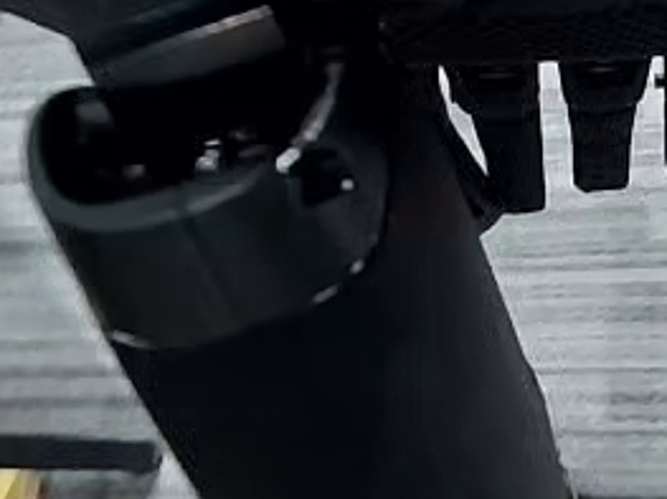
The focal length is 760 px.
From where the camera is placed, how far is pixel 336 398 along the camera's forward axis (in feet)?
0.239

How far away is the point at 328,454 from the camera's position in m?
0.075

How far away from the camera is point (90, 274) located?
0.072 meters

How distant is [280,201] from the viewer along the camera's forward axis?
65 mm

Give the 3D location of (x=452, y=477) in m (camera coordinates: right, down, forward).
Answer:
(0.012, 0.024, 0.079)

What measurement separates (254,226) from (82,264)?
0.016 metres

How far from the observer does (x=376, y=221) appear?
2.76 inches

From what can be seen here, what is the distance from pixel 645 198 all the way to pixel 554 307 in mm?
115

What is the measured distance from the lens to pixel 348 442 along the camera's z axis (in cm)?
7.5

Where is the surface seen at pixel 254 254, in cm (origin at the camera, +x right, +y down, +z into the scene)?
(-0.6, 0.0, 6.7)

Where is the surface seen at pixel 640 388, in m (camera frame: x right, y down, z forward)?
(0.225, 0.103, 0.533)

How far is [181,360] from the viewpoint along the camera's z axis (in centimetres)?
7.2

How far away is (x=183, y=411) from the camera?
0.076m

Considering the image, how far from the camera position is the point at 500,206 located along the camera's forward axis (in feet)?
0.478

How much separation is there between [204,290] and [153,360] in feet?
0.033

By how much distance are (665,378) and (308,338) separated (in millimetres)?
526

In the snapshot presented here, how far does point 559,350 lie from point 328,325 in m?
0.529
